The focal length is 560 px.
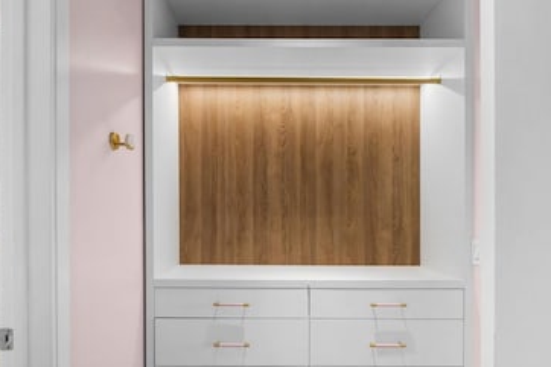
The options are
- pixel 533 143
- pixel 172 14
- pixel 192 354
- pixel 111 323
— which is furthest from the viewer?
pixel 172 14

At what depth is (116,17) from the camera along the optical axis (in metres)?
2.19

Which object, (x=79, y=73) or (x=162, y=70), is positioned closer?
(x=79, y=73)

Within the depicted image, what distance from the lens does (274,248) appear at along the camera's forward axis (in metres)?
3.37

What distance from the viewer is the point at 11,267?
1490mm

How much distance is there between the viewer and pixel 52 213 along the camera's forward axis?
4.97 ft

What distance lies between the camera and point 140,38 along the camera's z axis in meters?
2.62

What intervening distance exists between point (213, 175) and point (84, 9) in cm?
167

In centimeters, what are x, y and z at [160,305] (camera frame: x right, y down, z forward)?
(-55, 58, 264)

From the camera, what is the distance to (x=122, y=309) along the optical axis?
223 centimetres

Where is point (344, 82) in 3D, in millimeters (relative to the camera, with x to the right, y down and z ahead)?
(389, -563, 3236)

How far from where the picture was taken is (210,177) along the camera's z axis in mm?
3374

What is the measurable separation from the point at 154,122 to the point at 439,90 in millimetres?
1508

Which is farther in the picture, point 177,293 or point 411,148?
point 411,148

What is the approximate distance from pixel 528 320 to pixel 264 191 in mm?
2721

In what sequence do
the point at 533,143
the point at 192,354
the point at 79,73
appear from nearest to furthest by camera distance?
the point at 533,143 < the point at 79,73 < the point at 192,354

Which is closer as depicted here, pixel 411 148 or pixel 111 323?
pixel 111 323

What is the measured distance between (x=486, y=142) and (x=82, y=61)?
1405 millimetres

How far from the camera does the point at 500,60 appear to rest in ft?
2.32

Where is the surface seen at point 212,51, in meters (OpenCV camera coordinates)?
(-0.30, -0.62, 2.69)

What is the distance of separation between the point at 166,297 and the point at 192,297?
12cm

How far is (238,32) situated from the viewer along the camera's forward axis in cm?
340

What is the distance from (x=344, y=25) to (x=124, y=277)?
202 cm
